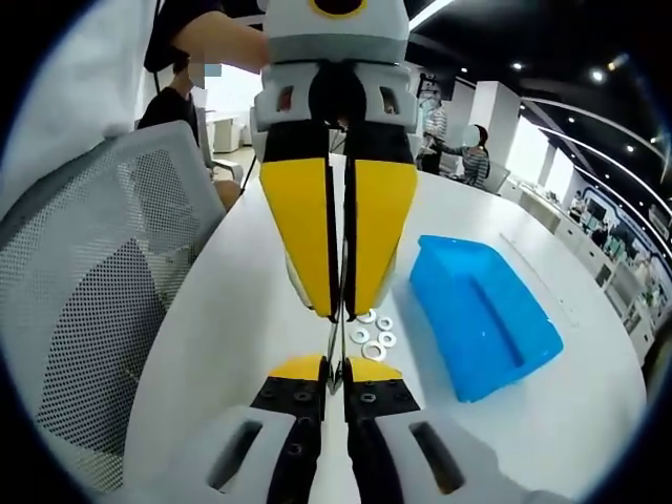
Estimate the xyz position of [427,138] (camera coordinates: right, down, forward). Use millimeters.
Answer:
(910, -1202, 1880)

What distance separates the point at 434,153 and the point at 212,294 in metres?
2.562

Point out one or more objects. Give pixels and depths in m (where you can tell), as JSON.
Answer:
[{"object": "container", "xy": [483, 316], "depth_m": 0.206}, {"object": "tweezers", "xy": [333, 353]}]

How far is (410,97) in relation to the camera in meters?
0.080

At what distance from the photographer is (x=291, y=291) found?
0.658 ft

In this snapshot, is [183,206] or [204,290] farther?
[183,206]

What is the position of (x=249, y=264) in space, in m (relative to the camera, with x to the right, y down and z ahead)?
(-0.092, 0.007, 0.219)

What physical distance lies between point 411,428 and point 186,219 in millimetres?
311

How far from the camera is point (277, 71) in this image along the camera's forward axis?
0.083 metres

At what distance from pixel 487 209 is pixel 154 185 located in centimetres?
80.9

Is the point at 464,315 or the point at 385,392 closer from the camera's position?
the point at 385,392

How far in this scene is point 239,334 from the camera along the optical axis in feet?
0.504

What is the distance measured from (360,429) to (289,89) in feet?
0.448

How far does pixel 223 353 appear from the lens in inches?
5.39

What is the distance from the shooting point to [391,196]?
63 mm

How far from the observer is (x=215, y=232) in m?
0.255

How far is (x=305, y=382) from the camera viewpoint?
7.6 centimetres

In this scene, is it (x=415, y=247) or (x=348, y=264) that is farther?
(x=415, y=247)
